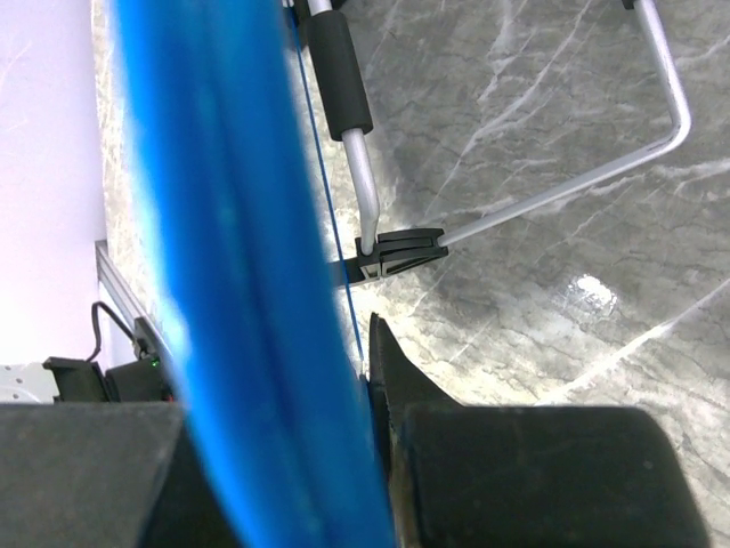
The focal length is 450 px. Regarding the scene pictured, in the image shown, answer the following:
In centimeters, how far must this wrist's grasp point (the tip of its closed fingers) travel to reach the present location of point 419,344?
10.6

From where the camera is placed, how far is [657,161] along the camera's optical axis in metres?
0.15

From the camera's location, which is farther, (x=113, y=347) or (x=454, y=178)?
(x=113, y=347)

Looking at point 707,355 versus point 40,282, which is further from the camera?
point 40,282

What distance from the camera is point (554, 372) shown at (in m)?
0.19

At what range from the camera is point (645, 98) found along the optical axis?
0.493 ft

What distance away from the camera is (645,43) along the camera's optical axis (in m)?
0.15

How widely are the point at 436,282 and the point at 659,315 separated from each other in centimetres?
10.2

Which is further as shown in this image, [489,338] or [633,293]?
[489,338]

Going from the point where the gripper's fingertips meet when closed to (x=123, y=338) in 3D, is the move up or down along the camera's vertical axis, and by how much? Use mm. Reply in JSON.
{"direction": "down", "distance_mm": 90}

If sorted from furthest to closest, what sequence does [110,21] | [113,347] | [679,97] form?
[113,347], [110,21], [679,97]

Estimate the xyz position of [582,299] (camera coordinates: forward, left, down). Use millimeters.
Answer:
(179, -83, 11)

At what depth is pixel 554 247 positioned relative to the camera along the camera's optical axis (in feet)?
0.60

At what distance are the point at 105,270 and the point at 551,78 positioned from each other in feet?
2.49

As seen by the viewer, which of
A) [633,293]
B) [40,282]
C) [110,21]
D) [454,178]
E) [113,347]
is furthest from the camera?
[113,347]

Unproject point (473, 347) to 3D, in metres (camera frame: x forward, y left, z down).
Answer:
(0.223, -0.050, 0.038)

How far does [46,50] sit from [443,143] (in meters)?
0.62

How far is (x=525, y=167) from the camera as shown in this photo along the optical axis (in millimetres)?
185

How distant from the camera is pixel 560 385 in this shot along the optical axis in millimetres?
193

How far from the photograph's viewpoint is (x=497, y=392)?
21.7 cm

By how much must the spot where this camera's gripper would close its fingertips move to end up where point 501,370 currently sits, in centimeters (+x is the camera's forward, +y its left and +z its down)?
(6.4, -6.6, 2.9)

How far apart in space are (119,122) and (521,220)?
0.55 meters

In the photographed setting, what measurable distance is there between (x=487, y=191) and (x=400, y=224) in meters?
0.06

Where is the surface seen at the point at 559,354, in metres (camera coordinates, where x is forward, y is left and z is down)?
(0.190, -0.079, 0.035)

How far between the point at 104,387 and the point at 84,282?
0.33 m

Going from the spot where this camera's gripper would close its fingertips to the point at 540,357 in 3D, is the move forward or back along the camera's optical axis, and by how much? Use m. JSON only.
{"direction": "forward", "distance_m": 0.048}

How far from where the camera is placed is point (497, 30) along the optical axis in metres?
0.18
